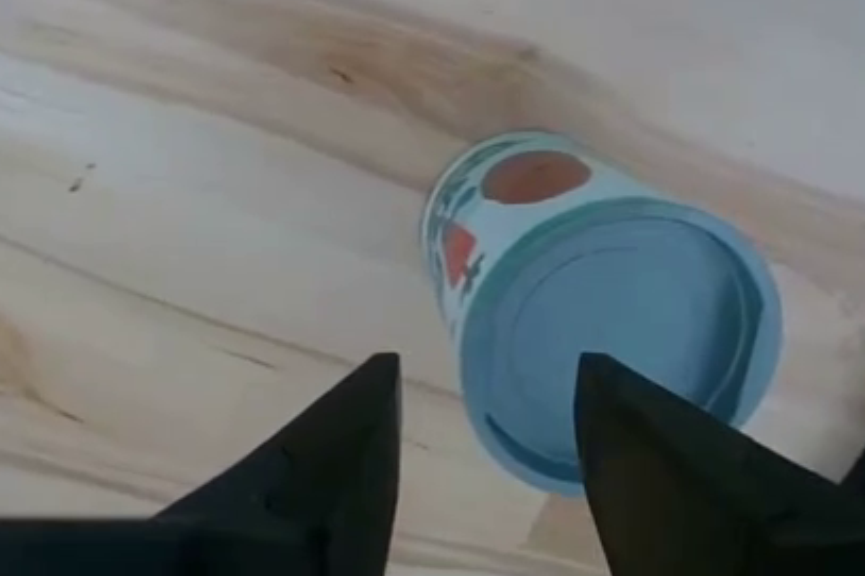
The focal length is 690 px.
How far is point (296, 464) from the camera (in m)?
0.067
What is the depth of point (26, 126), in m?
0.187
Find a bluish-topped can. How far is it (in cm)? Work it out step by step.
Position in the image: (579, 264)
Endpoints: (458, 349), (734, 229)
Apparent span = √((734 − 458)² + (349 − 229)²) = 301 px
True span ≈ 5.7 cm
Distance from the camera = focal length × true span ÷ apparent span = 690 × 5.7 ÷ 301 = 13.1 cm
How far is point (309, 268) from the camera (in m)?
0.208
